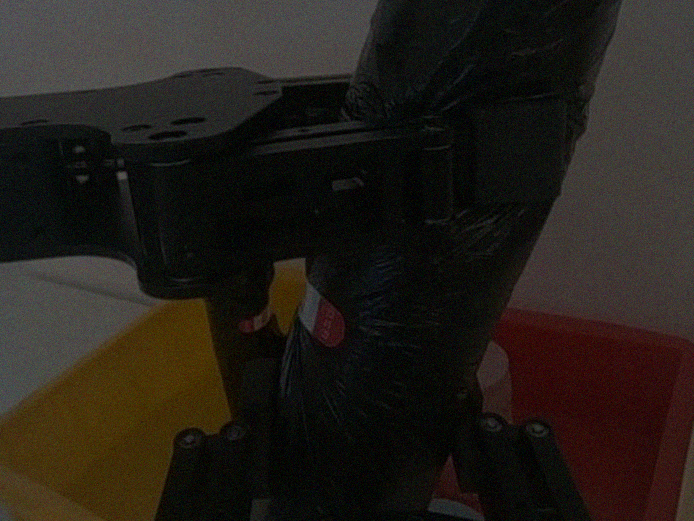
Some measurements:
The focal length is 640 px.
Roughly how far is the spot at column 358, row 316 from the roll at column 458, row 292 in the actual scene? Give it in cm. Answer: 2.3
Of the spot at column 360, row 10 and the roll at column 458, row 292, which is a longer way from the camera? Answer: spot at column 360, row 10
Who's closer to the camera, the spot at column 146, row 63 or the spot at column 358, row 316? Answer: spot at column 358, row 316
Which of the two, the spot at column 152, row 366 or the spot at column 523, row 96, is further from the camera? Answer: spot at column 152, row 366
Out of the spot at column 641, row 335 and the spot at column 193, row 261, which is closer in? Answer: spot at column 193, row 261
